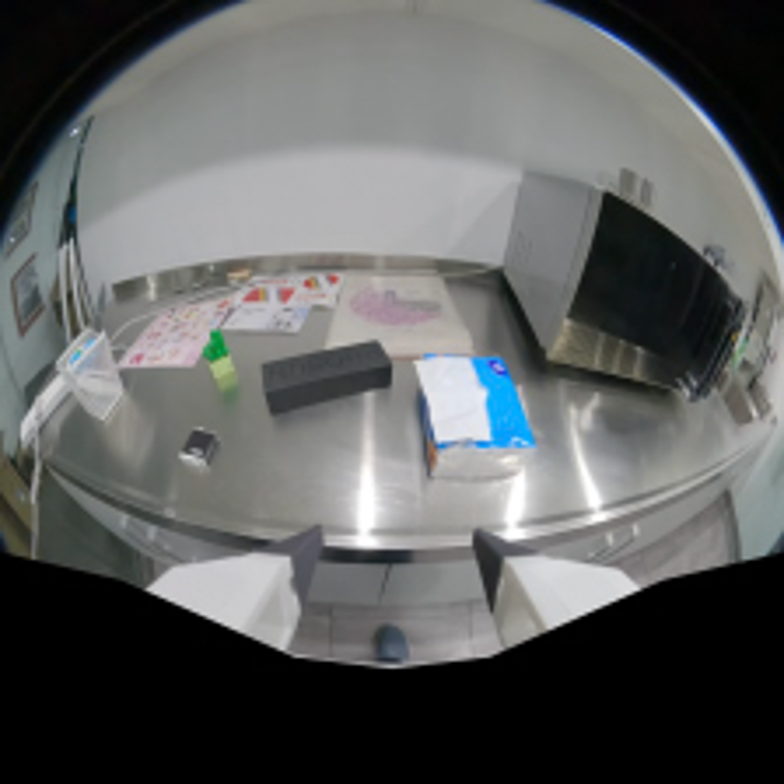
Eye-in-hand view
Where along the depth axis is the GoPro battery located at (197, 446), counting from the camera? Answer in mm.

Maybe 287 millimeters.

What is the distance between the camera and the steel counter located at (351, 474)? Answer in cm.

Maybe 29.9 centimeters.

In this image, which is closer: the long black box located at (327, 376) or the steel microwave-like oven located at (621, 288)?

The long black box is nearer the lens.

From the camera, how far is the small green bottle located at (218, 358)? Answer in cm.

That's 37.3 centimeters.

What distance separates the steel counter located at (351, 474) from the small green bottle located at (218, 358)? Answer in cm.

It's about 24.9 centimeters.

